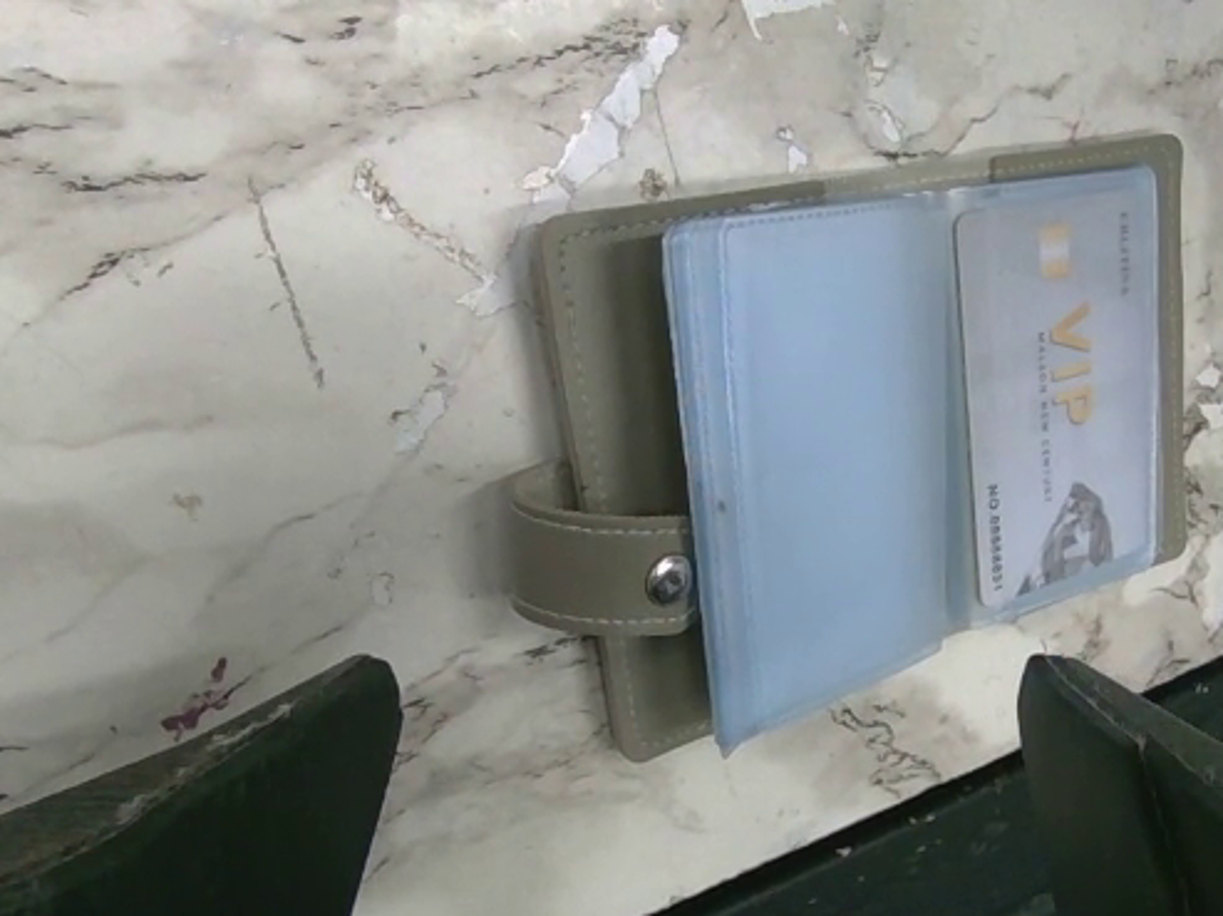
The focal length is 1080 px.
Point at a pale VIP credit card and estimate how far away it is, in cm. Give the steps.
Pixel: (1058, 256)
Endpoints: (1053, 199), (1078, 588)
Apparent size = sqrt((1078 - 1053)**2 + (588 - 199)**2) = 390 px
True size ~ 8.9 cm
Depth = focal length * true size / apparent size = 1080 * 8.9 / 390 = 24.6 cm
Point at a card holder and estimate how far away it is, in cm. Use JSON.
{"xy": [618, 562], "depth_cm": 18.3}
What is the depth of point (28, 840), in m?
0.083
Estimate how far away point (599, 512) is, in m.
0.190
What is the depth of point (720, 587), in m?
0.184
